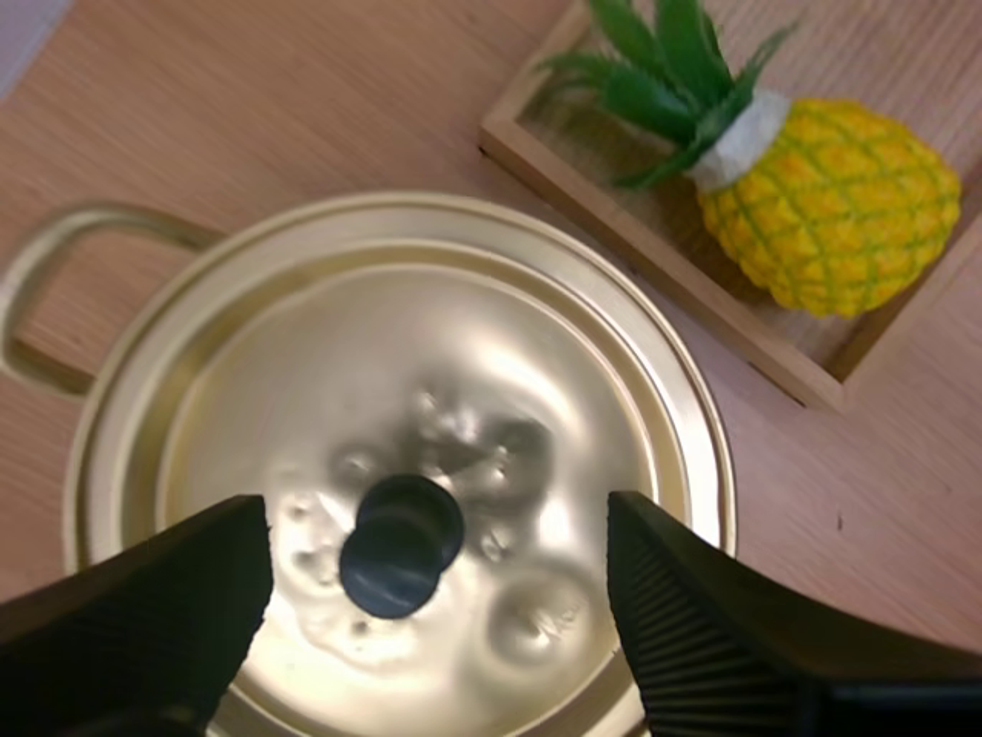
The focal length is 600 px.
Query: The black knob width (m)? No need to be exact.
Result: 0.02 m.
Query: What's the camera's distance to the black knob (m)? No need to be exact.
Result: 0.12 m.
Query: What does the black knob measure lengthwise (m)? No need to be exact.
Result: 0.03 m.
Query: I'm wondering how far the black knob at (399, 545) is from the pineapple at (827, 200). (Unit: m) No need to be exact.
Result: 0.14 m.
Query: Need depth of the pineapple from the camera. (Unit: m) No need to be exact.
Result: 0.16 m.
